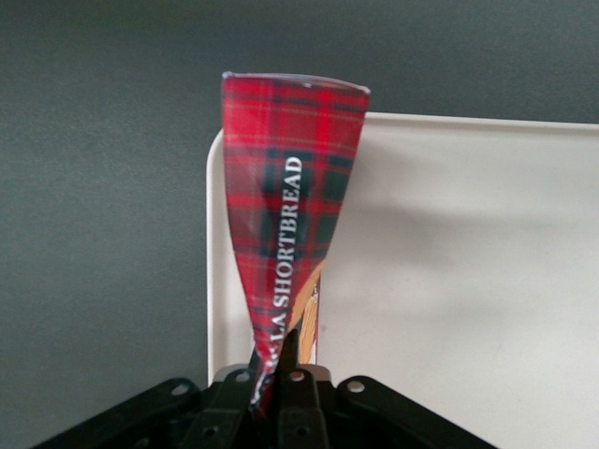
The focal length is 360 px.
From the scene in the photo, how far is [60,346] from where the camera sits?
0.708ft

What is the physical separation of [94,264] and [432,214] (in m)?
0.203

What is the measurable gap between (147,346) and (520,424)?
0.252 m

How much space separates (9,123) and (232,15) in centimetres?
13.5

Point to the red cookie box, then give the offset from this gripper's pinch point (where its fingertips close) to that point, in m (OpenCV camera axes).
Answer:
[290, 216], offset (0.009, -0.056, -0.063)

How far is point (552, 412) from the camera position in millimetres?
247

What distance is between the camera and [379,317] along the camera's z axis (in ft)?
0.746

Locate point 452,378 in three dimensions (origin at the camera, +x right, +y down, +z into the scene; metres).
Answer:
(0.099, 0.098, 0.237)

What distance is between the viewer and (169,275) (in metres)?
0.215

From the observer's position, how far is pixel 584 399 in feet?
0.810

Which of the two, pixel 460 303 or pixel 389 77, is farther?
pixel 460 303

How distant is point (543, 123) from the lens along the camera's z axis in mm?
217

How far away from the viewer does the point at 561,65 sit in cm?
21.5

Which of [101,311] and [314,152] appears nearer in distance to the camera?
[314,152]

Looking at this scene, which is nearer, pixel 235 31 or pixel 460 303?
pixel 235 31

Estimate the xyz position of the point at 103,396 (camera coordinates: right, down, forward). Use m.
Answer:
(-0.123, 0.103, 0.222)

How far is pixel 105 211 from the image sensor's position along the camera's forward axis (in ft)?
0.680

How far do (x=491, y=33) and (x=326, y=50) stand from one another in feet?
0.321
